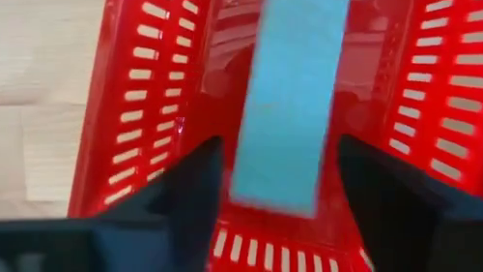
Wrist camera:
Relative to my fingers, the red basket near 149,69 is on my left.
